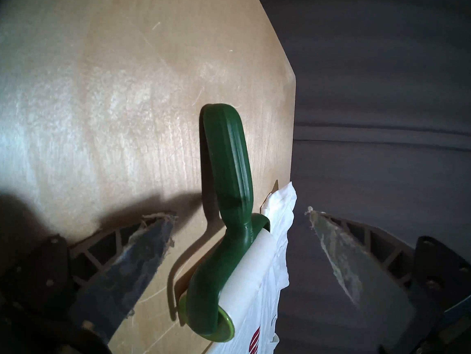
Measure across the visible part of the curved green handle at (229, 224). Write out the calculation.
Real span ≈ 15.2 cm
Opposite edges: (217, 341), (241, 121)
Span in the image = sqrt((241 - 217)^2 + (341 - 121)^2) = 221 px
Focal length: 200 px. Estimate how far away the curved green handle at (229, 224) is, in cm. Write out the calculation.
Distance = focal length * real span / span in the image = 200 * 15.2 / 221 = 13.8 cm
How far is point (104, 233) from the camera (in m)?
0.072
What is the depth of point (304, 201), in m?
1.063
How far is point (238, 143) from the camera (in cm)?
13.8
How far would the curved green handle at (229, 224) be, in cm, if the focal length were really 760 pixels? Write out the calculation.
Distance = focal length * real span / span in the image = 760 * 15.2 / 221 = 52.3 cm
